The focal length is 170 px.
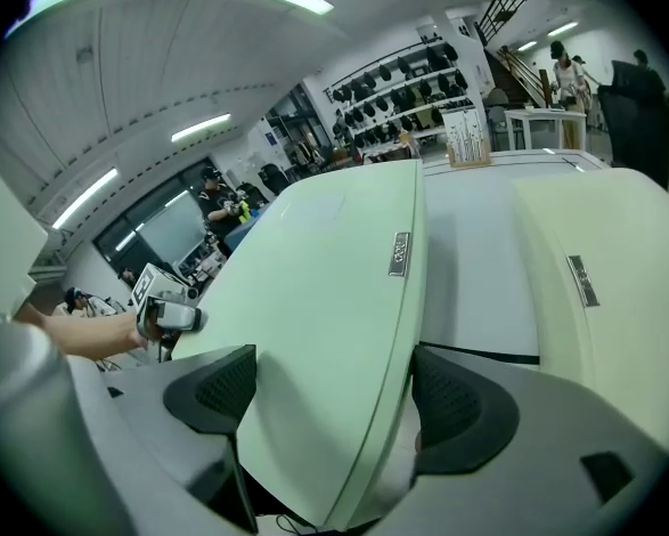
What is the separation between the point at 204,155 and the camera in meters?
3.184

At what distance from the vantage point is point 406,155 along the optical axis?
1.896m

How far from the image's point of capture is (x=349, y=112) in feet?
7.259

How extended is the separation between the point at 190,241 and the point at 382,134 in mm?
4691

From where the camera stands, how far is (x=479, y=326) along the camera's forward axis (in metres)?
0.123

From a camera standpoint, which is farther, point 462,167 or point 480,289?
point 462,167

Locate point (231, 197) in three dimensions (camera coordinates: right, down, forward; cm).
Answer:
(-118.8, -80.6, 173.3)

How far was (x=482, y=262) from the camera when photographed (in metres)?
0.161

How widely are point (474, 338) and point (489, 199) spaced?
0.817ft

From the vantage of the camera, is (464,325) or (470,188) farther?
(470,188)

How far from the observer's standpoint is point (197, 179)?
10.953 ft

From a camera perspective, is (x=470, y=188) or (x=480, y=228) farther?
(x=470, y=188)

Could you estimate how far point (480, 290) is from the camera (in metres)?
0.143

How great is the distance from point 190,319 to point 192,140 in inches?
191.63

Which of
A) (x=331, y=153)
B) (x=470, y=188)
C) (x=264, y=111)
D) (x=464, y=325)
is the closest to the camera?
(x=464, y=325)

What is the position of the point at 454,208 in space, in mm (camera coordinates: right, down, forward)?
(205, -101, 251)

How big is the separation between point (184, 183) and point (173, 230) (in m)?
1.205

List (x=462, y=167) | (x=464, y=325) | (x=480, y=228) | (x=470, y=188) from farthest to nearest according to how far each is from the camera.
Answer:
(x=462, y=167), (x=470, y=188), (x=480, y=228), (x=464, y=325)

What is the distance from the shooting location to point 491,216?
0.197m

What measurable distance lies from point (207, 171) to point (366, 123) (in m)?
2.461

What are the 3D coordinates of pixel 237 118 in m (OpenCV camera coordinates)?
(-2.288, -3.526, 2.933)

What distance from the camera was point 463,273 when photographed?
0.547 feet

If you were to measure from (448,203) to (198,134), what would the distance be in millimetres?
4821
